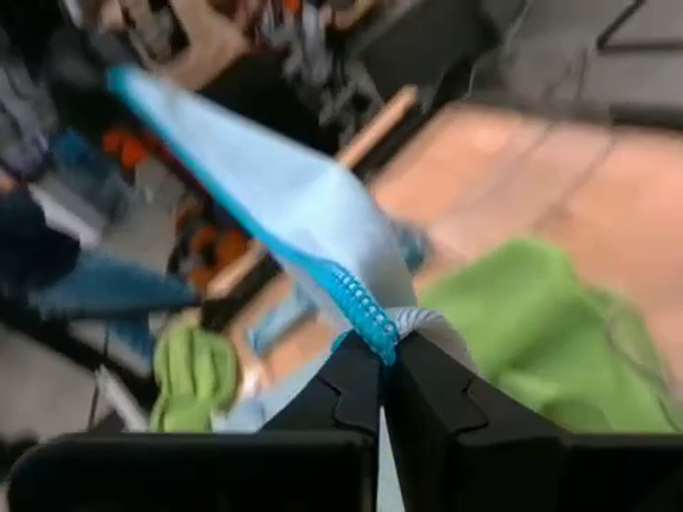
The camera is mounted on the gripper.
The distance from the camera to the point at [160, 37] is 37 cm.
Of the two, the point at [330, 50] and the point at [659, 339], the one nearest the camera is the point at [659, 339].
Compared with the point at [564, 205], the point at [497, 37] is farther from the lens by 166 cm.
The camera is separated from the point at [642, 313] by 36 cm.
